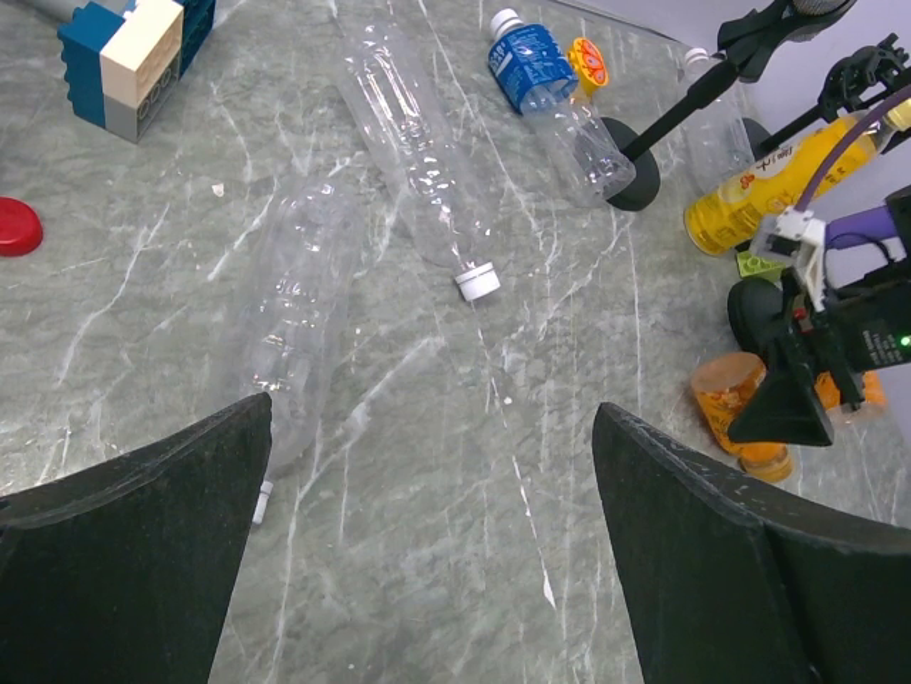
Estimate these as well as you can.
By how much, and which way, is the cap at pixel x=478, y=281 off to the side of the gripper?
Right by 2.2 cm.

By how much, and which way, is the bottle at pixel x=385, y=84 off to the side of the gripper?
Left by 5.7 cm.

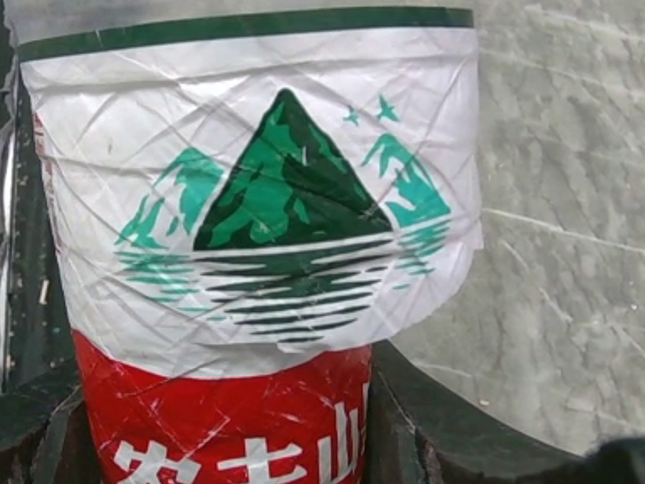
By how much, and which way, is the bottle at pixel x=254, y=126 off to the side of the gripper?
Right by 0.4 cm.

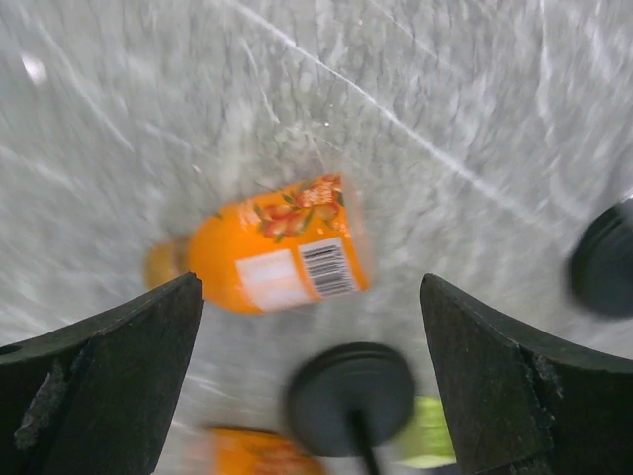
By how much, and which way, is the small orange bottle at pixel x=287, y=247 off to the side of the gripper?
Left by 1.2 cm.

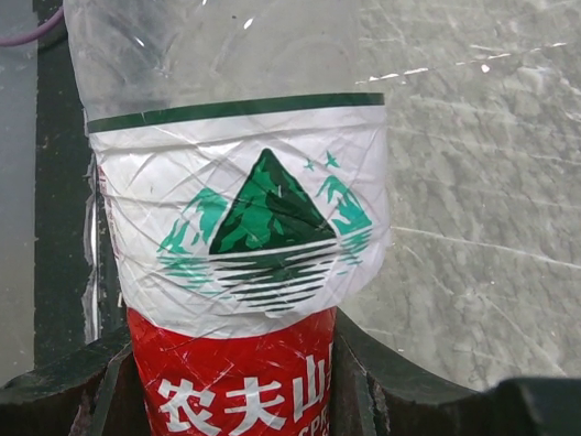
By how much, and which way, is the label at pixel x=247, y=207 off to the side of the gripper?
Right by 0.3 cm.

